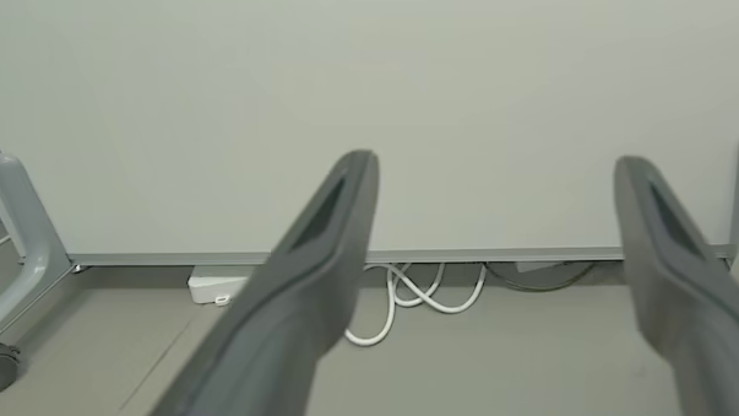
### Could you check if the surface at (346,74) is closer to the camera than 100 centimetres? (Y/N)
Y

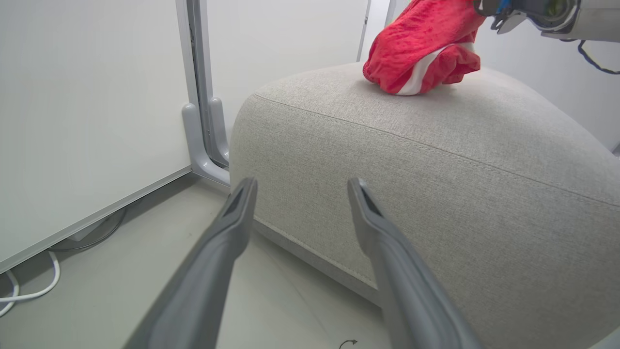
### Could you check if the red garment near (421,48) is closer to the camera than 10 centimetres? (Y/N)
N

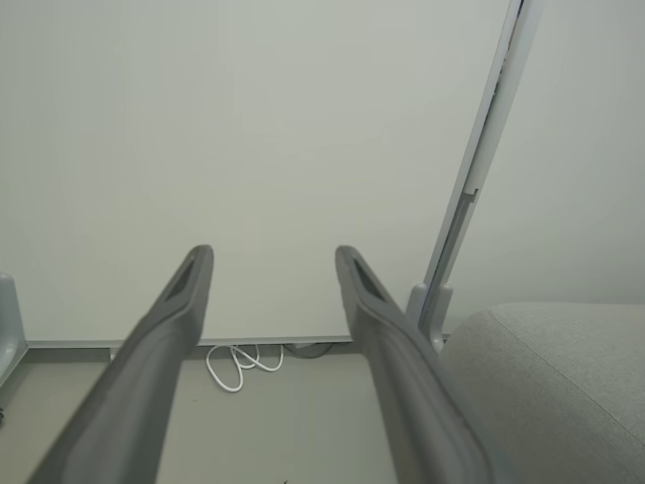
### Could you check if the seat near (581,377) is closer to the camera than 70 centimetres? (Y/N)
Y

